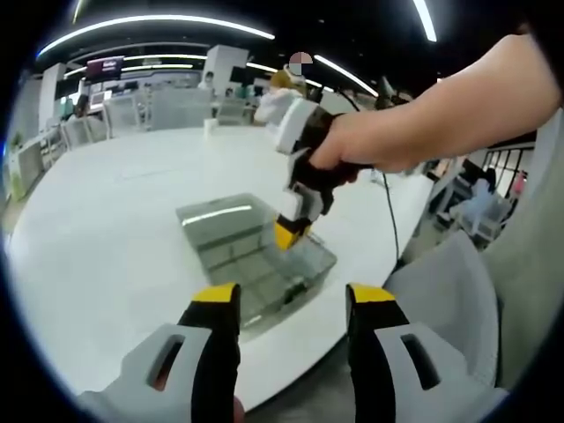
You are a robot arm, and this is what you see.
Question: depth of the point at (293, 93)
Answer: 177mm

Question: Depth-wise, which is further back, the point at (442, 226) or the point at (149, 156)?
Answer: the point at (442, 226)

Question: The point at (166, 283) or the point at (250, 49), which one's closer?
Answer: the point at (166, 283)

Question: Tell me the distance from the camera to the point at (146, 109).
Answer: 1601mm

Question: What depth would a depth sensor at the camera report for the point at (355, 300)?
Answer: 85mm

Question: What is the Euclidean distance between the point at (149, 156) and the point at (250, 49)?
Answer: 4741mm

